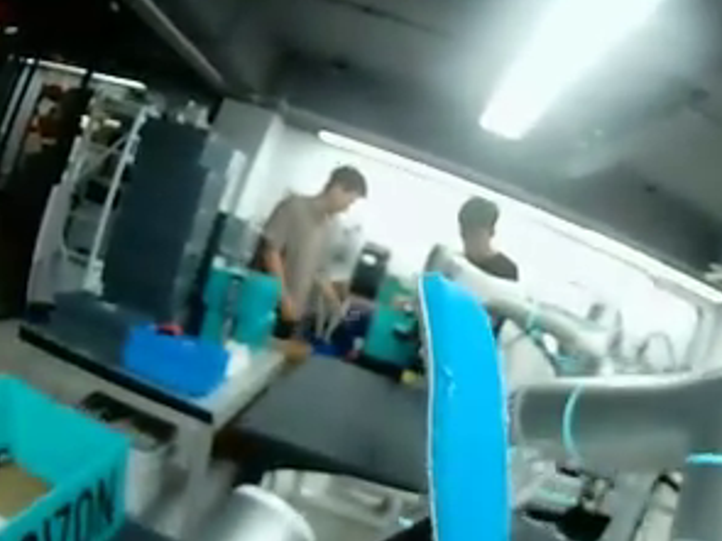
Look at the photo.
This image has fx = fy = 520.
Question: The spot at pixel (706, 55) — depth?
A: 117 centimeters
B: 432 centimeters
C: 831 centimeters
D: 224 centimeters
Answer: D

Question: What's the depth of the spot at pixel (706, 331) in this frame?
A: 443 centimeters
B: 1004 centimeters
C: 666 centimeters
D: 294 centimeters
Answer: A

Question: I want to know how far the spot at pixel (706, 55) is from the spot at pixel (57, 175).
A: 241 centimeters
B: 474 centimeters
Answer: B

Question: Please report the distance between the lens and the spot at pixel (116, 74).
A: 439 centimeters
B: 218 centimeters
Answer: A

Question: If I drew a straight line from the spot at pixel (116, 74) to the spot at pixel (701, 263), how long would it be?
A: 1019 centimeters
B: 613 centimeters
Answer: B

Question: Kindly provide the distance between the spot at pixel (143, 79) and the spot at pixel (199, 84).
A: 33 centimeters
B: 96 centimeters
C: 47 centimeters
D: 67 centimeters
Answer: D

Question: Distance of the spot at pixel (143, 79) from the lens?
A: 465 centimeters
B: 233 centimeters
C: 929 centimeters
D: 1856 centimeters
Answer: A

